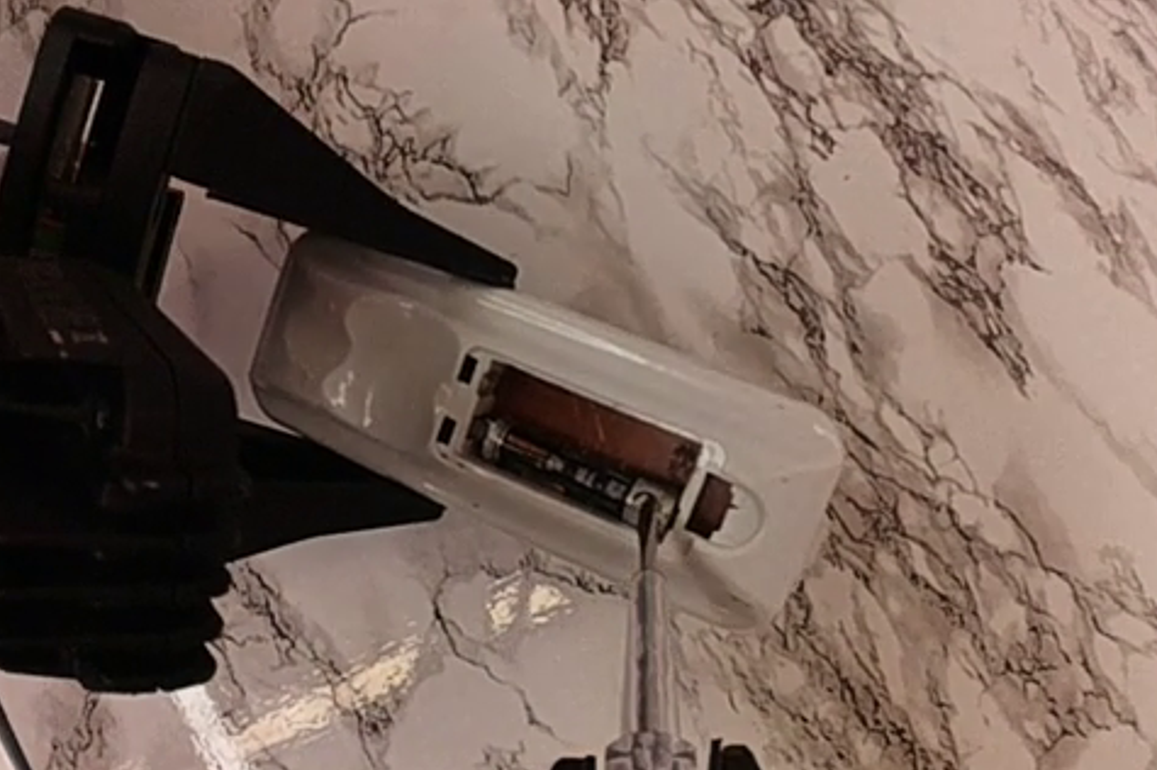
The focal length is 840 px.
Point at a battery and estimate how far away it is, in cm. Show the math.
Position in the image: (590, 486)
Edge pixels: (476, 436), (637, 504)
Size in the image = sqrt((637 - 476)^2 + (504 - 436)^2) = 175 px
Physical size ≈ 3.6 cm
Distance = focal length * physical size / size in the image = 840 * 3.6 / 175 = 17.3 cm
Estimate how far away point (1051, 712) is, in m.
0.276
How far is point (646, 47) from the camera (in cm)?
31.3
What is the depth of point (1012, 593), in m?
0.285
